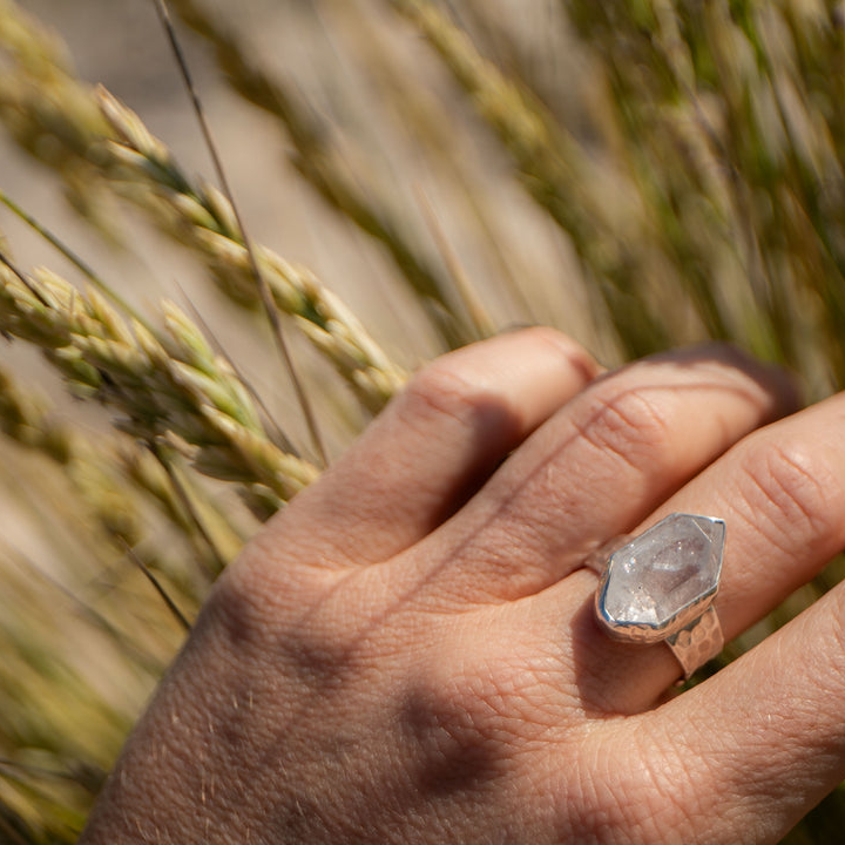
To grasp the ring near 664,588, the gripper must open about 2.3 centimeters.
